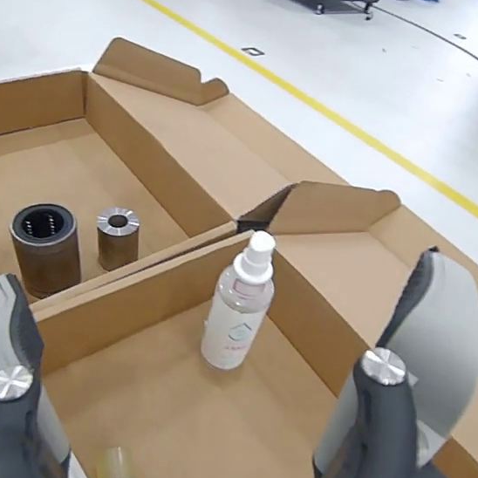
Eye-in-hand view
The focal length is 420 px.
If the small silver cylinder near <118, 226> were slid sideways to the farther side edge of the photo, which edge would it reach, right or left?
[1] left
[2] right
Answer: [2] right
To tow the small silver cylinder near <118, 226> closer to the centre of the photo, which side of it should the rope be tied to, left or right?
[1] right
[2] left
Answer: [1] right
